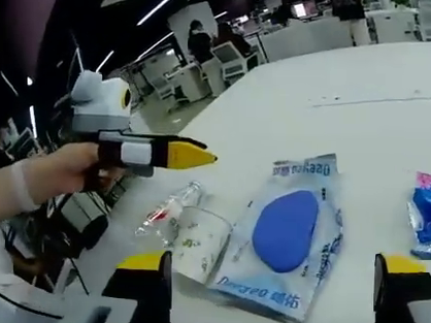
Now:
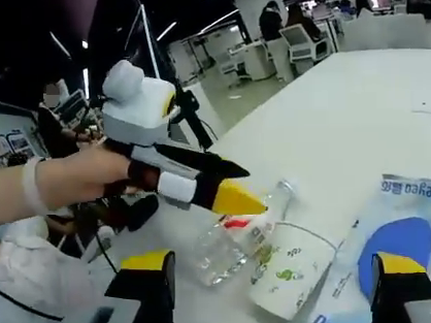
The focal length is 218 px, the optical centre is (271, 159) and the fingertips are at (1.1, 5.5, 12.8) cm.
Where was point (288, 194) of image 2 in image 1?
[198, 191]
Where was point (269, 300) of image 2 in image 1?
[180, 265]
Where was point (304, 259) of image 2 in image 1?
[201, 230]
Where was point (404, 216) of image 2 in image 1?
[290, 191]
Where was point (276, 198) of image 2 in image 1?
[190, 196]
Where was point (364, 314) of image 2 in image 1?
[260, 273]
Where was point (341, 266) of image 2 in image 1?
[239, 238]
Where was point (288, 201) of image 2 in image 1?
[199, 198]
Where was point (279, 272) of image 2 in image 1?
[183, 242]
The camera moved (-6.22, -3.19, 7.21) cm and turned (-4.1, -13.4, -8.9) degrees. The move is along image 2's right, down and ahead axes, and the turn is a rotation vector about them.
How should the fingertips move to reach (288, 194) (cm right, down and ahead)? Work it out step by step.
In image 1: (198, 191)
Lens distortion: too large to triangulate
Estimated depth ≈ 27.7 cm
Right of the camera = (x - centre x) · depth / focal length = (288 - 271) · 27.7 / 218 = 2.2 cm
Down from the camera = (y - centre y) · depth / focal length = (194 - 159) · 27.7 / 218 = 4.4 cm
Offset = (right, down, depth) - fingertips = (2.2, 4.4, 27.7) - (1.1, 5.5, 12.8) = (1.1, -1.1, 14.9) cm
If I closed now, would that point be between the fingertips? no
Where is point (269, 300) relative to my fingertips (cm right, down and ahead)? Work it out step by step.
In image 1: (180, 265)
Lens distortion: too large to triangulate
Estimated depth ≈ 15.3 cm
Right of the camera ≈ -0.1 cm
Down from the camera ≈ 11.7 cm
Offset = (right, down, depth) - fingertips = (-0.1, 11.7, 15.3) - (1.1, 5.5, 12.8) = (-1.2, 6.2, 2.5) cm
If I closed now, would that point be between the fingertips? no
